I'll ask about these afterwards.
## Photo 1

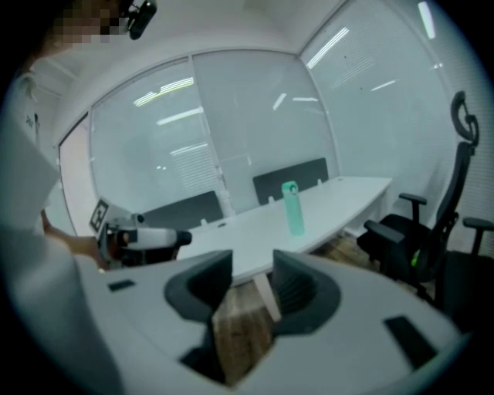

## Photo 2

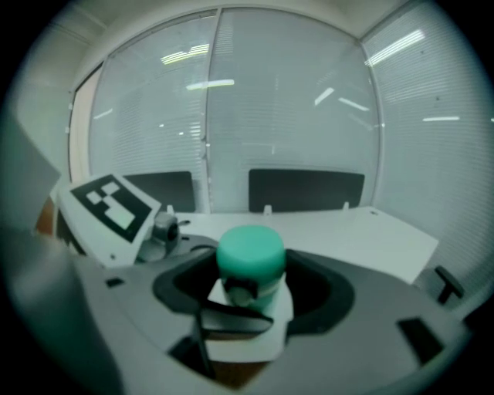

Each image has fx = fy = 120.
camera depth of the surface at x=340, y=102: 506 mm
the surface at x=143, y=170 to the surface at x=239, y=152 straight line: 635 mm
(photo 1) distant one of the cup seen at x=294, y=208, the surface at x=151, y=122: the surface at x=151, y=122
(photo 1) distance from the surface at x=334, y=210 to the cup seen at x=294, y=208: 313 mm
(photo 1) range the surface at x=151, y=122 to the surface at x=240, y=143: 790 mm
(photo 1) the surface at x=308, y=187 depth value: 1034 mm
